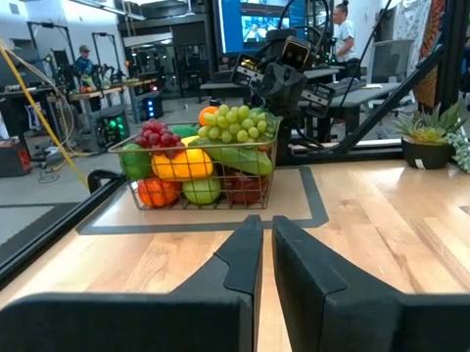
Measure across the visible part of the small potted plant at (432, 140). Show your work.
Physical span ≈ 11.9 cm
Opposite edges: (427, 113), (438, 167)
Span in pixels = √((438 - 427)² + (167 - 113)²) = 55 px
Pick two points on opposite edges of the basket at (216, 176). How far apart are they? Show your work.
Physical span ≈ 25.8 cm
Opposite edges: (128, 180), (274, 163)
Span in pixels = √((274 - 128)² + (180 - 163)²) = 147 px
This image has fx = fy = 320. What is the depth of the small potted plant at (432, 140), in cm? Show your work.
Distance = focal length × physical span / span in pixels = 320 × 11.9 / 55 = 69.2 cm
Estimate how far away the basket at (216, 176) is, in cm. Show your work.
Distance = focal length × physical span / span in pixels = 320 × 25.8 / 147 = 56.2 cm
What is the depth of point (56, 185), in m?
3.380
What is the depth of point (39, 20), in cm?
450.2
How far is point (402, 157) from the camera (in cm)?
71.8
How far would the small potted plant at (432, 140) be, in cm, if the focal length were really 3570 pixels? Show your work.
Distance = focal length × physical span / span in pixels = 3570 × 11.9 / 55 = 772.4 cm
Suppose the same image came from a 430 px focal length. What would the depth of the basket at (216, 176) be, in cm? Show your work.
Distance = focal length × physical span / span in pixels = 430 × 25.8 / 147 = 75.5 cm
